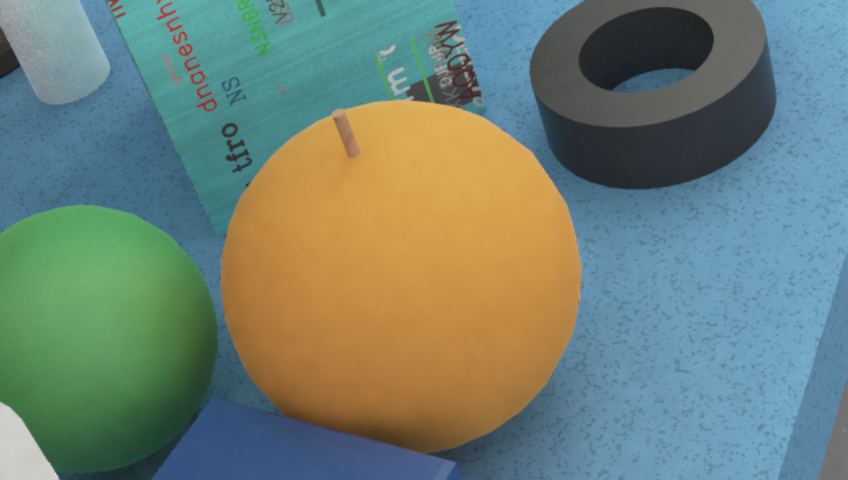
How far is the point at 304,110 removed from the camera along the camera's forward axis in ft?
1.407

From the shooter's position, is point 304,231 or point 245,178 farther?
point 245,178

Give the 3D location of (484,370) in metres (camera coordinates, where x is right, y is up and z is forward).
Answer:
(0.011, -0.024, 0.335)

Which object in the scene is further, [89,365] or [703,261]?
[703,261]

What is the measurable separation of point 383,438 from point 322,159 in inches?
2.15

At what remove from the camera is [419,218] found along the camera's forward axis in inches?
13.00

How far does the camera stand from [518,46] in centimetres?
46.7

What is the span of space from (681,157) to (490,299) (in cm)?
9.3

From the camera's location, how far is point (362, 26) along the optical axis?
42.1 centimetres

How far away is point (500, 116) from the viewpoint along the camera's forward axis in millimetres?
447

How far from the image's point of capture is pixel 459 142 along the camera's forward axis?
0.343 meters

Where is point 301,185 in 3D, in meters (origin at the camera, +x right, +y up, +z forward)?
(-0.023, 0.010, 0.341)

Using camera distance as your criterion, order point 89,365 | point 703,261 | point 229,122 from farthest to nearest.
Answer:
point 229,122, point 703,261, point 89,365

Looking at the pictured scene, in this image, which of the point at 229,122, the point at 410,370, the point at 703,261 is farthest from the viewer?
the point at 229,122

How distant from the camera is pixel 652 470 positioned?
35.3 centimetres

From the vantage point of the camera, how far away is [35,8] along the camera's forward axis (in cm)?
48.1

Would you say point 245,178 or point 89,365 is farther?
point 245,178

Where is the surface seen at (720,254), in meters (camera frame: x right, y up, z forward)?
(0.065, -0.003, 0.392)

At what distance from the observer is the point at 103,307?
357 millimetres

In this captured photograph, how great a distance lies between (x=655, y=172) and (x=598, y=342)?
0.160 feet

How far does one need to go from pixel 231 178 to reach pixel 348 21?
0.048 m

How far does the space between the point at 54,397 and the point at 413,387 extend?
0.247 feet
